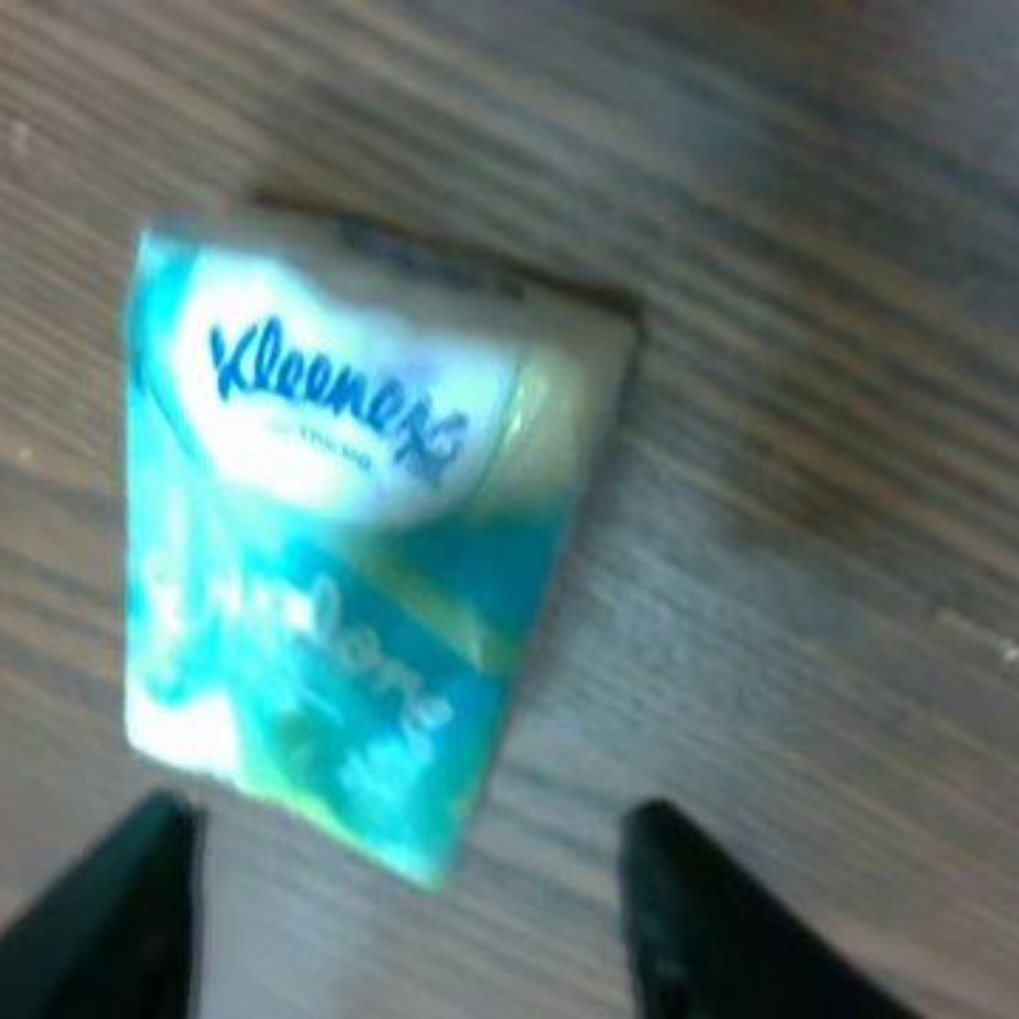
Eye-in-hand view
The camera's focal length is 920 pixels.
Tip to tip, the teal packet at (377, 383) measures about seven centimetres.
The teal packet at (377, 383) measures five centimetres across.
